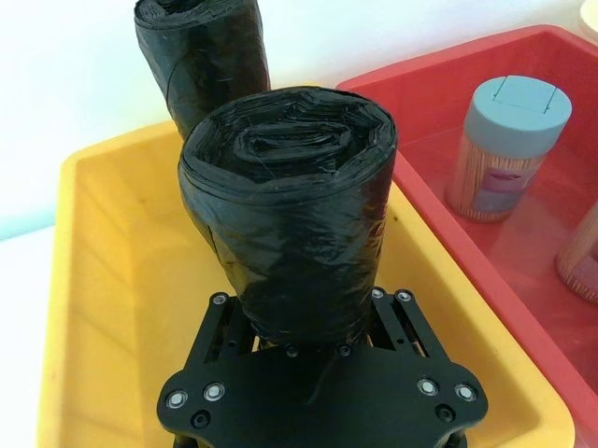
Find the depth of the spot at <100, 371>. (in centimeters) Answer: The camera is 17.8 cm from the spot at <100, 371>.
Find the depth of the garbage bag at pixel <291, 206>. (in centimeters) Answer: The camera is 7.7 cm from the garbage bag at pixel <291, 206>.
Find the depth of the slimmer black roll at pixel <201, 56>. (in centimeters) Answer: The camera is 13.2 cm from the slimmer black roll at pixel <201, 56>.
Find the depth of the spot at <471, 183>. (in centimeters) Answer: The camera is 23.7 cm from the spot at <471, 183>.
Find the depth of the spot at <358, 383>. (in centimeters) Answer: The camera is 10.0 cm from the spot at <358, 383>.
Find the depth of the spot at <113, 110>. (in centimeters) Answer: The camera is 25.8 cm from the spot at <113, 110>.
